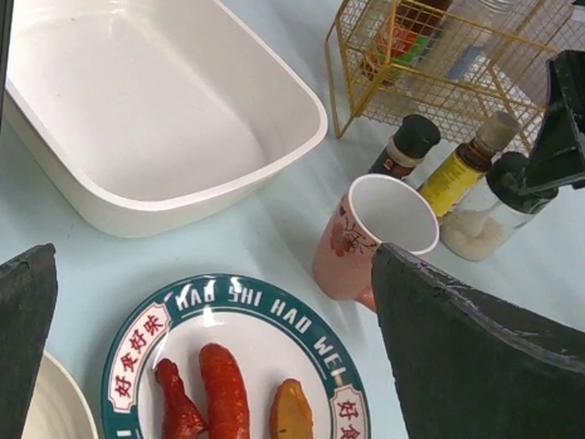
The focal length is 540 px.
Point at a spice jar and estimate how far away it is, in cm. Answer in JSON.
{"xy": [498, 209], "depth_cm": 52.6}
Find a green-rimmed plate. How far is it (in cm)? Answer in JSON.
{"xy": [235, 312], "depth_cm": 44.4}
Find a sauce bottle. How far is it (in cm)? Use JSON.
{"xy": [468, 162], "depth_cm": 51.4}
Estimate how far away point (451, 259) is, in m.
0.57
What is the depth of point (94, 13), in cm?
66.0
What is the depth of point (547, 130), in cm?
45.4
